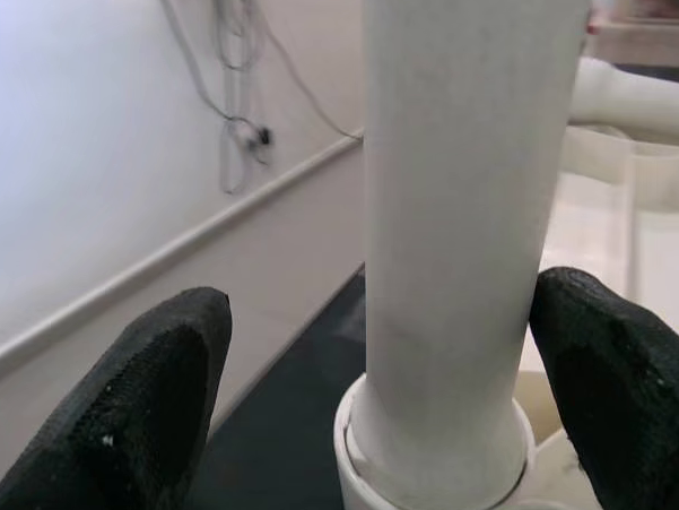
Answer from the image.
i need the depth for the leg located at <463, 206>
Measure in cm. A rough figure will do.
7

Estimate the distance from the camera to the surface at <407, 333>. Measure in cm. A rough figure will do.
9

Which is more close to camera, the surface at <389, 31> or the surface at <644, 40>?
surface at <389, 31>

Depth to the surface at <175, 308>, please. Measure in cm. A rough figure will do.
8

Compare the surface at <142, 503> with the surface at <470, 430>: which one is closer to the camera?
surface at <142, 503>

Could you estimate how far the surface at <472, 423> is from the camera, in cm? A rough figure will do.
10

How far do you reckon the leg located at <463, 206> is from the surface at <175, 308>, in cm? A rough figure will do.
5

